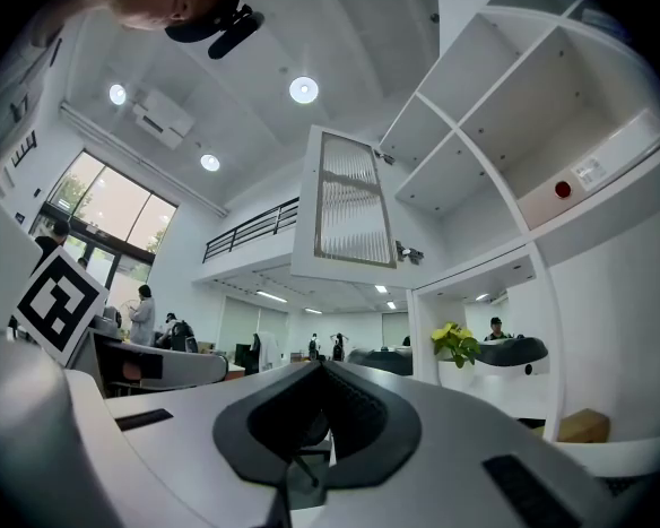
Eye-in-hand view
Operator: Which object, pixel x=262, y=243 or pixel x=436, y=271, has more distance to the camera?
Robot: pixel x=262, y=243
Operator: Let me know whether the cabinet door located at x=348, y=204 is farther from the camera than 0.57 meters. (Y/N)
Robot: N
Operator: Give the 3D distance separating pixel x=268, y=176 and the cabinet door located at x=348, y=204. Give it in m. Digits only.
Robot: 4.28
Operator: What's the camera depth reading for pixel x=313, y=225 (m)? Digits only.
Robot: 0.39
